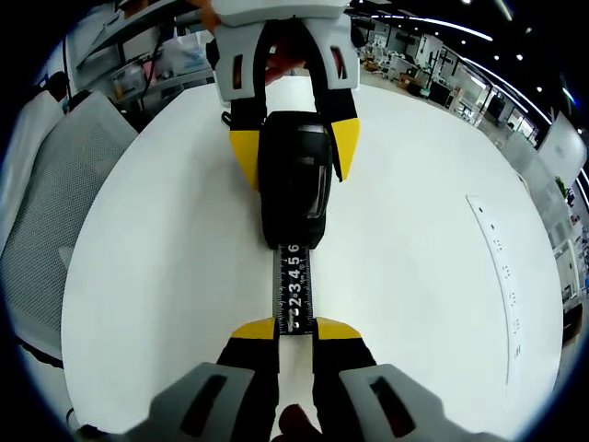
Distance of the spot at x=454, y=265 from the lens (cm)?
15.8
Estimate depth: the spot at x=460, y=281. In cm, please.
14.8
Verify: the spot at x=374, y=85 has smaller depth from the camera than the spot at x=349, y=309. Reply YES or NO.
NO.
